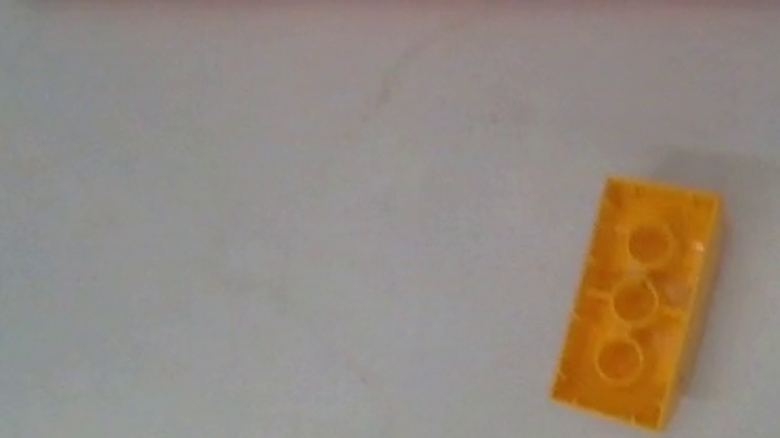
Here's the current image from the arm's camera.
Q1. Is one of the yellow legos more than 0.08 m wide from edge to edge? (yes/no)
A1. no

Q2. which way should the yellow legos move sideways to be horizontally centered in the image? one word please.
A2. left

